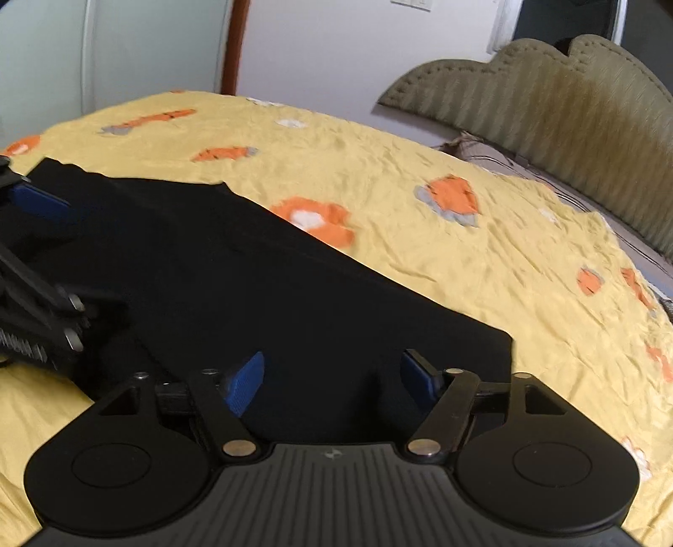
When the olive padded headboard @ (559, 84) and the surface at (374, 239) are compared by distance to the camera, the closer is the surface at (374, 239).
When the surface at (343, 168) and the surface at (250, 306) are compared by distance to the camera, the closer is the surface at (250, 306).
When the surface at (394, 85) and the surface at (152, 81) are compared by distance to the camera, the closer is the surface at (152, 81).
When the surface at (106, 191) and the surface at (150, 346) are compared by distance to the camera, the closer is the surface at (150, 346).
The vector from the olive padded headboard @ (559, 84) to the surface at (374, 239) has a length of 1272 mm.
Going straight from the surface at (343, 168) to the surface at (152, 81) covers 1007 mm.
